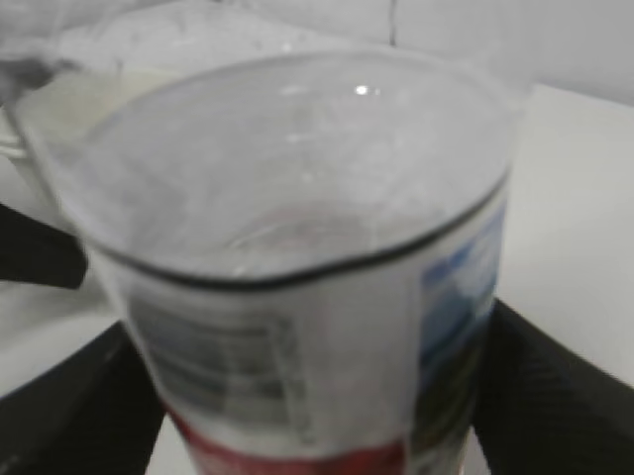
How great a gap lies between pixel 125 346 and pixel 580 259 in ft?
0.626

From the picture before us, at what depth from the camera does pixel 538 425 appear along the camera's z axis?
80 mm

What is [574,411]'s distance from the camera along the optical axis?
7.0cm

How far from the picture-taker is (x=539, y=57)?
0.425 metres

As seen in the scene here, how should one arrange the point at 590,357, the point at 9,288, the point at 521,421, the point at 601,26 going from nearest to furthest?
the point at 521,421 < the point at 590,357 < the point at 9,288 < the point at 601,26

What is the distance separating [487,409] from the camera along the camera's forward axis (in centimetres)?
10.1

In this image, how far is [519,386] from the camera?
87 mm

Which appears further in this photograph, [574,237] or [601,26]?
[601,26]

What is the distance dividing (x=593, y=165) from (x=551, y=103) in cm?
9.0

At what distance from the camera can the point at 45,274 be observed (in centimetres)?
18.9

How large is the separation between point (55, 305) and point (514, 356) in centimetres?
20.7

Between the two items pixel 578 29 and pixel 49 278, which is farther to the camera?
pixel 578 29

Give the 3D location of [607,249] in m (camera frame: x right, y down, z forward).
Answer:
(0.126, 0.013, 0.214)

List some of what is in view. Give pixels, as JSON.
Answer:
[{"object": "bottle", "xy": [317, 327]}]

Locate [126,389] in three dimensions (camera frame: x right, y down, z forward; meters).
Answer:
(-0.037, 0.032, 0.093)

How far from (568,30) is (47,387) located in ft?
1.465

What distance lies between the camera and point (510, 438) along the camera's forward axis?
9.1 cm

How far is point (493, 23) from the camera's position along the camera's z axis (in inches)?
17.43
